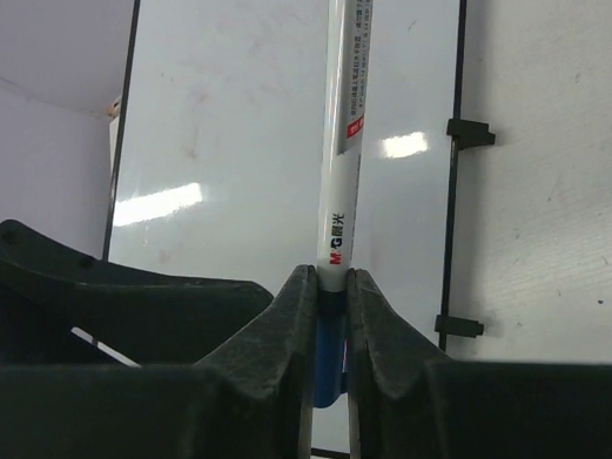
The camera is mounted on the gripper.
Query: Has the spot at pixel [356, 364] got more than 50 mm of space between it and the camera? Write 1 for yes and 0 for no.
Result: 1
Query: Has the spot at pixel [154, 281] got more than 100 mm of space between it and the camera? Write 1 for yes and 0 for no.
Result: 1
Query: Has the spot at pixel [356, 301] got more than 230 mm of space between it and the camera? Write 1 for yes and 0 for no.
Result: 0
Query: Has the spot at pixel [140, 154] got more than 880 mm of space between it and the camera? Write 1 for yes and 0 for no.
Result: 0
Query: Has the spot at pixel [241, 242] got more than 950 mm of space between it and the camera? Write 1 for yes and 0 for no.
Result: 0
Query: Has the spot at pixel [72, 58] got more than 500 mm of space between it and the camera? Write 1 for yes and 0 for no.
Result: 1
